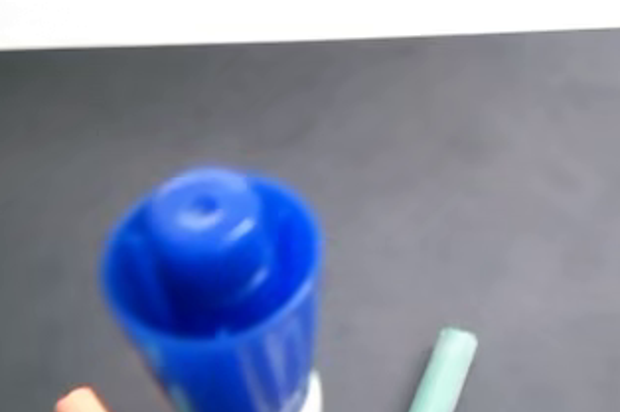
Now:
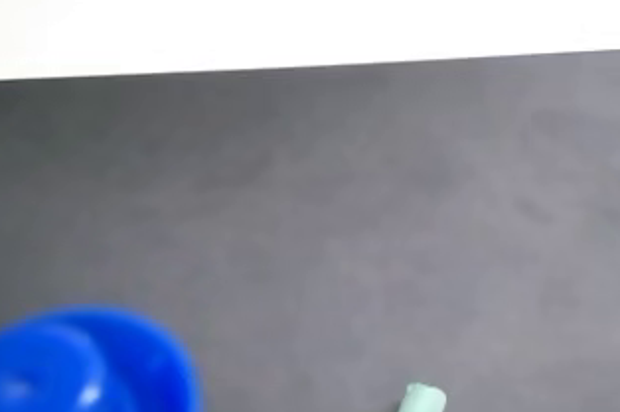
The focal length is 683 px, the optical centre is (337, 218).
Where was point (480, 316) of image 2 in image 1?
[509, 271]
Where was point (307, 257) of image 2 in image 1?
[345, 215]
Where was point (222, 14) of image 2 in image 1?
out of view
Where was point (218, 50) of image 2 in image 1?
[259, 22]
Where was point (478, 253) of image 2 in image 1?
[508, 214]
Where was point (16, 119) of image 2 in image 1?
[72, 83]
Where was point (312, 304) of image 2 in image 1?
[351, 257]
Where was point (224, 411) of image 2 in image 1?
hidden
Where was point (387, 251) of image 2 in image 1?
[421, 211]
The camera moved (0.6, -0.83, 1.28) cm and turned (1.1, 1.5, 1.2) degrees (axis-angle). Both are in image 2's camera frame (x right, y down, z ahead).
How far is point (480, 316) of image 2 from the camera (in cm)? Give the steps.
Same point in image 1: (509, 271)
Lens distortion: small
With the camera's turn undone = (509, 271) rotated by (-1.1, -1.5, -1.2) degrees = (492, 280)
Parallax in y = 280 - 316 = -36 px
Pixels from centre = 280 - 218 = 62 px
Depth = (focal length × move down - pixels from centre × move ahead) / parallax = (683 × (-0.83) - 62 × 1.28) / (-36) = (-566.89 - 79.36) / (-36) = -646.25 / (-36) = 18.0 cm
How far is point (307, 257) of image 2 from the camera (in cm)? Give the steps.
Same point in image 1: (345, 215)
Lens distortion: small
With the camera's turn undone = (345, 215) rotated by (-1.1, -1.5, -1.2) degrees = (327, 228)
Parallax in y = 228 - 257 = -29 px
Pixels from centre = 228 - 218 = 10 px
Depth = (focal length × move down - pixels from centre × move ahead) / parallax = (683 × (-0.83) - 10 × 1.28) / (-29) = (-566.89 - 12.8) / (-29) = -579.69 / (-29) = 20.0 cm
